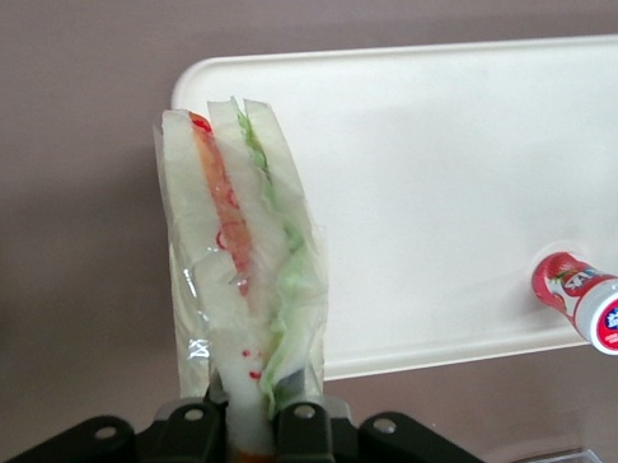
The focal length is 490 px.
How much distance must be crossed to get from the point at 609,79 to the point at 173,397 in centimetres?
44.5

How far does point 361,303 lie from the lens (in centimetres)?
41.9

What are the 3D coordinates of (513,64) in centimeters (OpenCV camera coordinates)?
(15.6, -12.8, 36.7)

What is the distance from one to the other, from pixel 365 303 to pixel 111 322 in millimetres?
207

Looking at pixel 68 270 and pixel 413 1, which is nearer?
pixel 413 1

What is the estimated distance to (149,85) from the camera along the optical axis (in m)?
0.347

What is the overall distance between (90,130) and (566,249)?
1.306ft

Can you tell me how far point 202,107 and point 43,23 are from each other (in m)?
0.116

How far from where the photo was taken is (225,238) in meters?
0.148

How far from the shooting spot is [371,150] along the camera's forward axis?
1.236 ft

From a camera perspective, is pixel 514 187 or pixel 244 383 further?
pixel 514 187

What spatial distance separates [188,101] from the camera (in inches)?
13.71

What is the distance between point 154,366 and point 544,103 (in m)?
0.383

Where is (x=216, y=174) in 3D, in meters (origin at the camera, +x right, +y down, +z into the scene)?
(-0.030, -0.019, 0.164)

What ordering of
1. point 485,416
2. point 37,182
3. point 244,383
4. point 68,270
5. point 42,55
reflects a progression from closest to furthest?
point 244,383, point 42,55, point 37,182, point 68,270, point 485,416

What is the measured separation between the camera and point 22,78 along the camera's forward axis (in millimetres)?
336

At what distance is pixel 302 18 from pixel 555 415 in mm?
437

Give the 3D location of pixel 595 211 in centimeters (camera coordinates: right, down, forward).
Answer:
(24.7, -1.7, 41.7)

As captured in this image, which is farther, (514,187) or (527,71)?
(514,187)

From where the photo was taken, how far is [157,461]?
0.312 feet

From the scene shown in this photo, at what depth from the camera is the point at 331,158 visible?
375 millimetres

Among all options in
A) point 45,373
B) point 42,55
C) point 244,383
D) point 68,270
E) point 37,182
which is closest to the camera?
point 244,383

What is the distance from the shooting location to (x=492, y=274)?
42.4cm
